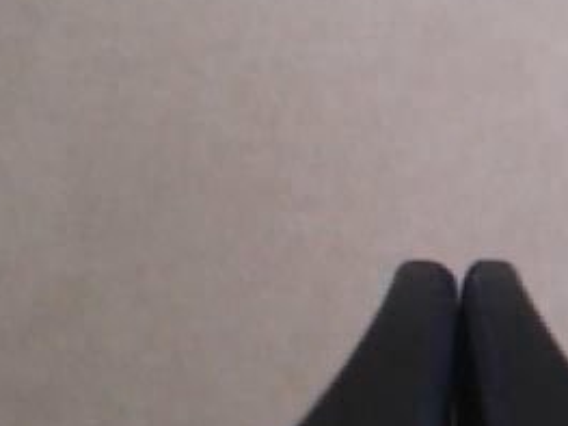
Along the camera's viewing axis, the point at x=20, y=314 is 24.5cm out.
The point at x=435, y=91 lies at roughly 23.8cm from the camera.
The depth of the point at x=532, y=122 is 24.0cm.
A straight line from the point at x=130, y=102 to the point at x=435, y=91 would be 6.7cm long.
